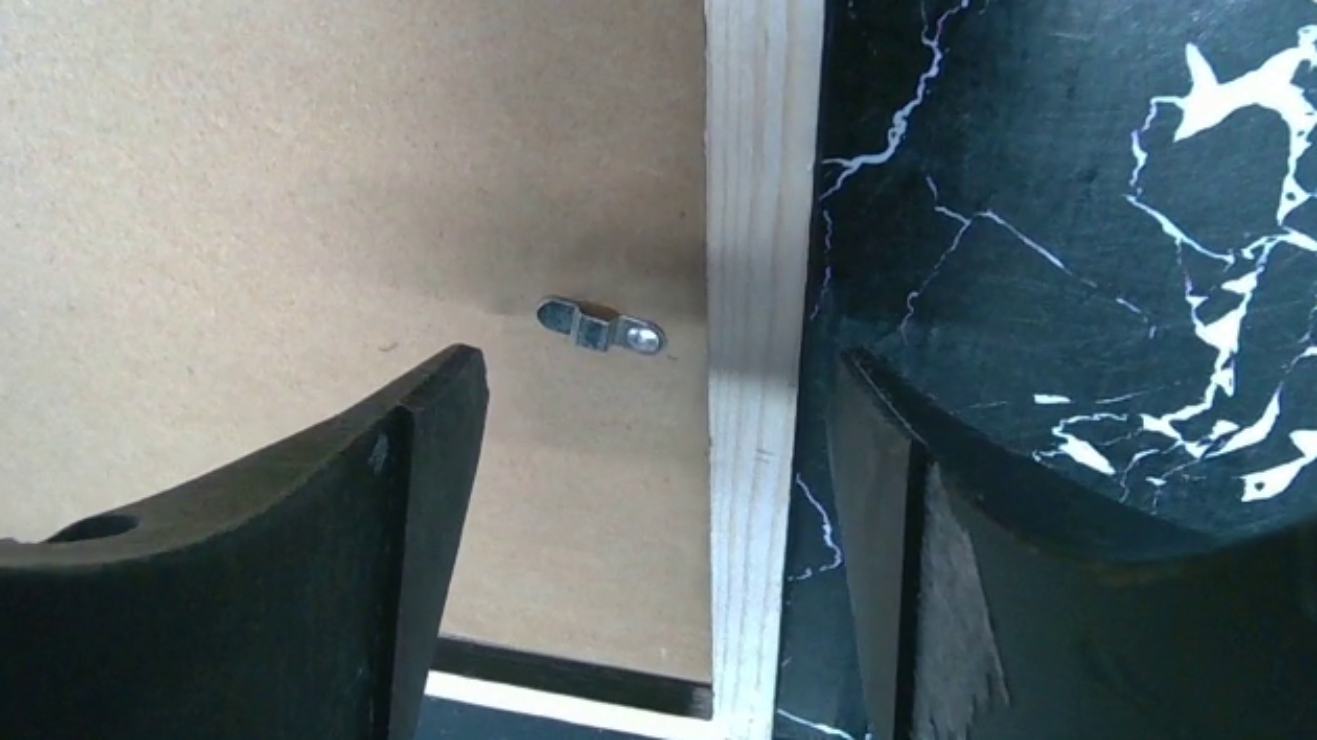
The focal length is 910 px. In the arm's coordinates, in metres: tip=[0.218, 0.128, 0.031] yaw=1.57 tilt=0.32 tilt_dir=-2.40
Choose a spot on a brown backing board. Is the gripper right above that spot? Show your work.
Brown backing board: pixel (256, 3)
Going straight down, the gripper lands at: (667, 316)
Offset right in the image: about -0.064 m
Offset up in the image: about 0.053 m
Image right, in the arm's axes = (cos(yaw), sin(yaw)) = (cos(1.57), sin(1.57)) = (0.001, 1.000)
Image up, in the arm's axes = (-sin(yaw), cos(yaw)) = (-1.000, 0.001)
Move = offset right * image right + offset up * image up = -0.064 * (0.001, 1.000) + 0.053 * (-1.000, 0.001) = (-0.053, -0.064) m
Target = tip + move = (0.218, 0.128) + (-0.053, -0.064) = (0.165, 0.064) m
Length of the move = sqrt((-0.053)^2 + (-0.064)^2) = 0.083 m
Lined up (within 0.02 m)? 0.083 >= 0.02, so no
